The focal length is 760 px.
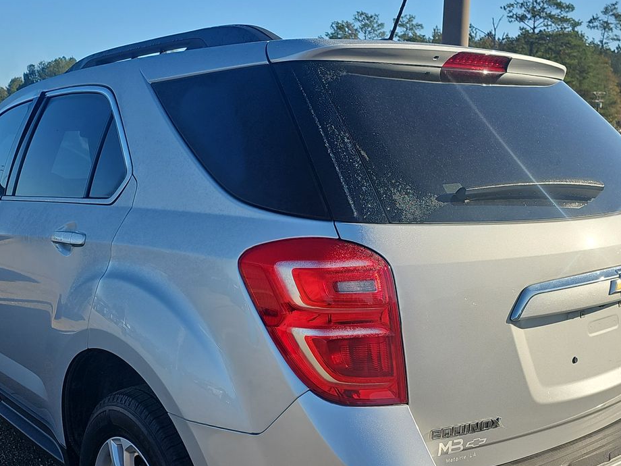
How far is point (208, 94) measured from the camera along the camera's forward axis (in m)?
2.25

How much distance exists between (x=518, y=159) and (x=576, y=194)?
0.19 metres

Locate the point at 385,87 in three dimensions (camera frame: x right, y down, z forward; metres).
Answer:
(0.21, -0.40, 2.11)

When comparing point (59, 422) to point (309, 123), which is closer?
point (309, 123)

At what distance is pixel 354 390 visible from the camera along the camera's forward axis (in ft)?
5.64

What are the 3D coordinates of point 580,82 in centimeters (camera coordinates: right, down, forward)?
(2459, -1370, 7025)

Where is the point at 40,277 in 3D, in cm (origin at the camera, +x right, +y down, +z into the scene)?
(-96, 16, 266)

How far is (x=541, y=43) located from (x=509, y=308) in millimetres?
66180

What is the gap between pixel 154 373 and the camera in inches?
79.4

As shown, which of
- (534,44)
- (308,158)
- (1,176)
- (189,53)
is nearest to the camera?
(308,158)

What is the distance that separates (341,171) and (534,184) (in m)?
0.58

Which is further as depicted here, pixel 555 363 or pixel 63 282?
pixel 63 282

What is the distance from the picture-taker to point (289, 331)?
175cm

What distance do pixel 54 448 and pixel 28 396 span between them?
0.29 meters

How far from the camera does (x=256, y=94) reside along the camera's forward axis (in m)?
2.11

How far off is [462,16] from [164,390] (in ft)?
16.2

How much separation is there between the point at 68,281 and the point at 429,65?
4.40 feet

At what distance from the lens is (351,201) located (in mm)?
1816

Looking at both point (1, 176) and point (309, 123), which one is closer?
point (309, 123)

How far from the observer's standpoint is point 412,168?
76.5 inches

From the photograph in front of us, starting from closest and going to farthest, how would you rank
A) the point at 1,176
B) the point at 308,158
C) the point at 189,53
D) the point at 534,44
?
the point at 308,158, the point at 189,53, the point at 1,176, the point at 534,44

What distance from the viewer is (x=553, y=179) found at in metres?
2.16

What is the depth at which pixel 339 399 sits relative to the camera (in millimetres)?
1712
